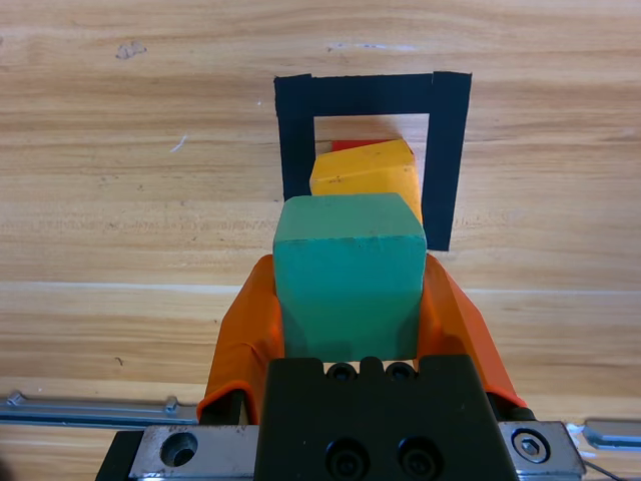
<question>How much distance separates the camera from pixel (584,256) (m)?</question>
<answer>0.240 m</answer>
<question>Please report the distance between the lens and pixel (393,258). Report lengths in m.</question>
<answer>0.108 m</answer>
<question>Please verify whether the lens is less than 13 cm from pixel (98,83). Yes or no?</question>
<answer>no</answer>
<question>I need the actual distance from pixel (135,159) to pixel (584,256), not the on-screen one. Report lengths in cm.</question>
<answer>27.9 cm</answer>
